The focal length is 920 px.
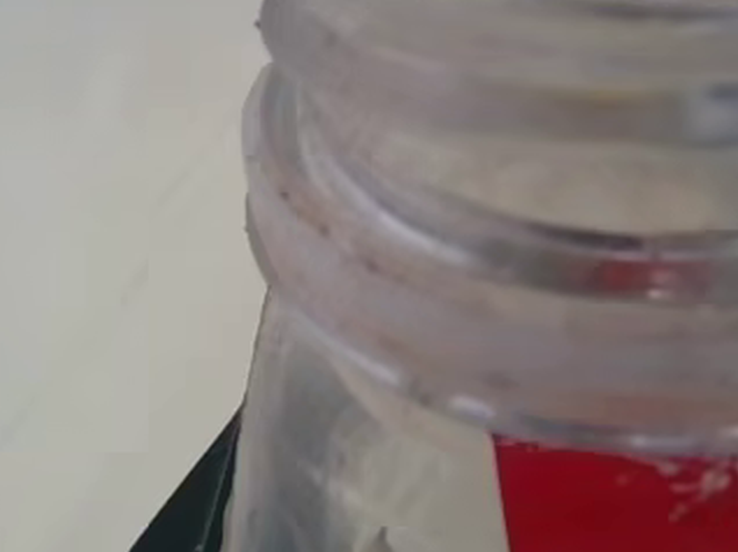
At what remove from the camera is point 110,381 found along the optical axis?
10.11 inches

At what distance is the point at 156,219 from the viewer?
29.4 cm

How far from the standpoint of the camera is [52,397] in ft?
0.832

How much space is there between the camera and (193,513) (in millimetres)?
76

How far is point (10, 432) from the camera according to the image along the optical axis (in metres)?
0.244

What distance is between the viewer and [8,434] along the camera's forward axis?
24.3 cm
